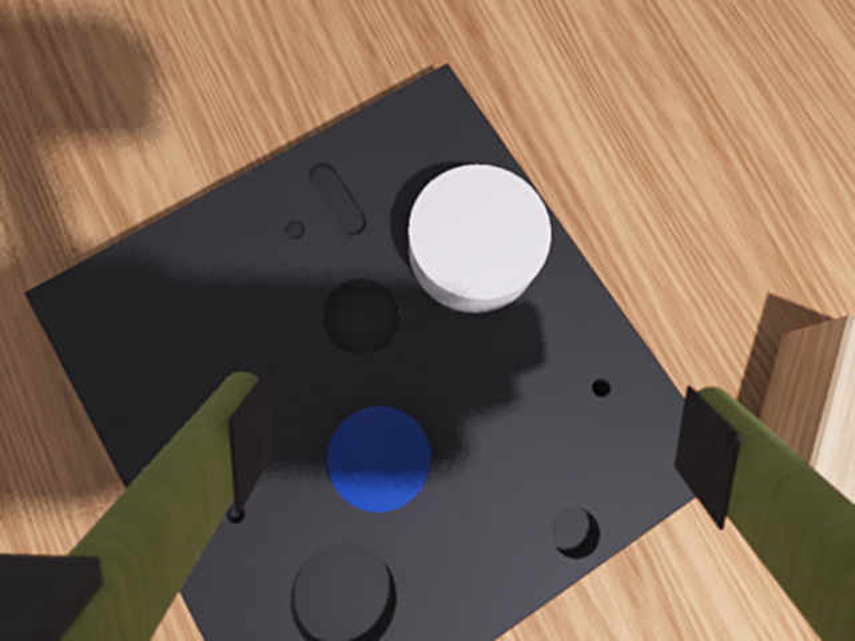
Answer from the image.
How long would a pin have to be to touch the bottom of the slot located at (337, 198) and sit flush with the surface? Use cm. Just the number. 0.4
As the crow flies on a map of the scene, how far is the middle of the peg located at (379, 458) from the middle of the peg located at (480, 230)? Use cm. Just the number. 9.2
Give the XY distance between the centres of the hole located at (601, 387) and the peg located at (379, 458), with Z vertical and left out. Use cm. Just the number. 9.2
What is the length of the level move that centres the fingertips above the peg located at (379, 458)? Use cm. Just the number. 2.9
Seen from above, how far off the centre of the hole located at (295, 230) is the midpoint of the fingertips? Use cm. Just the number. 10.3
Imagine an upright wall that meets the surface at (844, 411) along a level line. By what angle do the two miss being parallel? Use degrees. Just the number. 90
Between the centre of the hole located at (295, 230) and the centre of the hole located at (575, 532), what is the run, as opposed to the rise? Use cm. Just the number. 16.3
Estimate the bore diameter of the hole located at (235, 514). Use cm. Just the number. 0.7
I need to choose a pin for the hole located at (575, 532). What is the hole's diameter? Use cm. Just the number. 1.9
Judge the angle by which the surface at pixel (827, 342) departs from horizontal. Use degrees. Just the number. 90
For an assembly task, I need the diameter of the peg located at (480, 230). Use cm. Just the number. 5.4
